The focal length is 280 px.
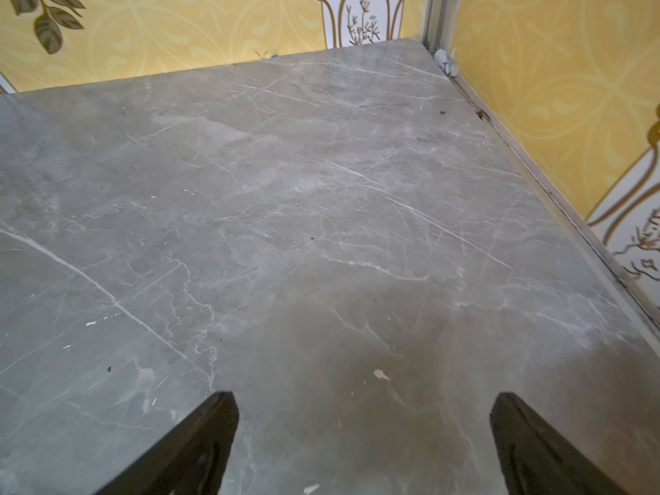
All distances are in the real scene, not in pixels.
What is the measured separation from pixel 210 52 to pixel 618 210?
0.533 m

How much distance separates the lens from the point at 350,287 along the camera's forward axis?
21.8 centimetres

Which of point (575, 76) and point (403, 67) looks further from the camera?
point (403, 67)

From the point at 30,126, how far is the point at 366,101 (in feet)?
1.314

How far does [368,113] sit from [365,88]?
0.055m

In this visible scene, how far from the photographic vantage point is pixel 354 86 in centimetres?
37.5

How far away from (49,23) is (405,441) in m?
0.582

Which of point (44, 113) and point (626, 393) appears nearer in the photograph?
point (626, 393)

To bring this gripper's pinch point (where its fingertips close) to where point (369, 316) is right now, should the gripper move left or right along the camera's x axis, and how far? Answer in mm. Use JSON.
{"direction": "right", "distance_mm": 20}

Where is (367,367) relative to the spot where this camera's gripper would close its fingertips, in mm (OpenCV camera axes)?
(15, 24, 91)

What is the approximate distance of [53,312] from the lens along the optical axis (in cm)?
23.1

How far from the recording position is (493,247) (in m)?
0.226

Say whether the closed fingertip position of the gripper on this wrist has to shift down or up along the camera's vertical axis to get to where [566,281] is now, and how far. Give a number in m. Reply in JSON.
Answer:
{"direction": "up", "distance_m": 0.025}

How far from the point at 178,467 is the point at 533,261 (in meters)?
0.256

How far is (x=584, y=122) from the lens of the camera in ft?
0.837

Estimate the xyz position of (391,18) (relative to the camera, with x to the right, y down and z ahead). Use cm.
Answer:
(9.6, -32.5, 41.8)

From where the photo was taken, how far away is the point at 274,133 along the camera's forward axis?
1.083 feet

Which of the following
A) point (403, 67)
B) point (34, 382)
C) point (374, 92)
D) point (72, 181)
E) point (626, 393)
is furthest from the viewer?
point (403, 67)

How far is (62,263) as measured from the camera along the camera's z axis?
25.5cm

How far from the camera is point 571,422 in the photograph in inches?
6.14

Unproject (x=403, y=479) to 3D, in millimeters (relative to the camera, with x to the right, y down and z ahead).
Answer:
(42, 122, 152)

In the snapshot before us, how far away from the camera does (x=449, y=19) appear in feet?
1.339

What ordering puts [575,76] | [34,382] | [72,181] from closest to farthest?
[34,382], [575,76], [72,181]

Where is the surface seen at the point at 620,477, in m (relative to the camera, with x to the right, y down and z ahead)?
(0.164, 0.122, 0.140)

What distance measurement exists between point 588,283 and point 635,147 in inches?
5.02

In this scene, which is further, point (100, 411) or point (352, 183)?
point (352, 183)

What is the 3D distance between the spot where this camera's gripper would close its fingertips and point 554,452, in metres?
0.055
